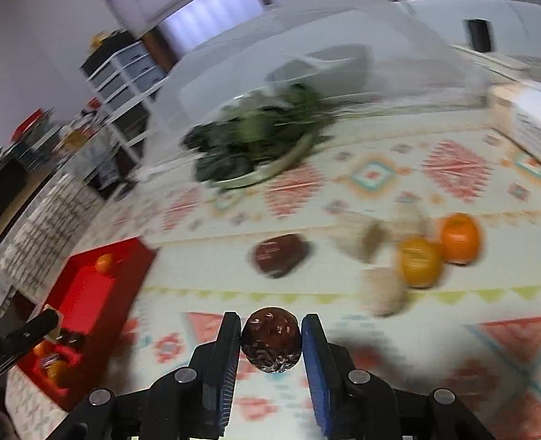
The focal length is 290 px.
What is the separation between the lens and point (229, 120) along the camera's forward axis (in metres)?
0.386

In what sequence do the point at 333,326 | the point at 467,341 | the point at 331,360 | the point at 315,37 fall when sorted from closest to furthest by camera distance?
the point at 331,360
the point at 467,341
the point at 333,326
the point at 315,37

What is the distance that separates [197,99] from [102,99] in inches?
50.71

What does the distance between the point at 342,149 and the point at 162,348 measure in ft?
0.973

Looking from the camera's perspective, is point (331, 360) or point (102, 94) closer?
point (331, 360)

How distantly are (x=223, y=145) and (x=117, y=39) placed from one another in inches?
56.59

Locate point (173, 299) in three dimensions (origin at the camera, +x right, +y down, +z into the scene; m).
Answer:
(-0.099, 0.080, 0.273)

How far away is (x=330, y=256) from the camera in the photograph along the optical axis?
0.749 ft

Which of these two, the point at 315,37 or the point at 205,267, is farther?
the point at 315,37

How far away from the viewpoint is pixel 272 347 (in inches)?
4.10

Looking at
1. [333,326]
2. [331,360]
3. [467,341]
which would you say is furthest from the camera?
[333,326]

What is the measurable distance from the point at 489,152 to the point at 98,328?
450mm

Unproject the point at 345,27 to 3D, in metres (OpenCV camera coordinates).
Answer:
(0.116, -0.302, 0.360)

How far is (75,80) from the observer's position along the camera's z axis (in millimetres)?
1559

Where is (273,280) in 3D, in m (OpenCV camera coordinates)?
(0.003, 0.050, 0.236)

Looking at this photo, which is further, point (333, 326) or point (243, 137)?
point (243, 137)

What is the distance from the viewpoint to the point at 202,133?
41.9cm

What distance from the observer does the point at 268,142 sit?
340 millimetres

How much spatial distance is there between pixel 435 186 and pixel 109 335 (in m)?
0.364

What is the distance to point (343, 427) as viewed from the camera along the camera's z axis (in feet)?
0.199

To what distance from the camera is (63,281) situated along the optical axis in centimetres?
40.0

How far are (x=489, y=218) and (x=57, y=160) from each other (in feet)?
5.939

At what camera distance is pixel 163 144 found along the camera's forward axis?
1.849ft
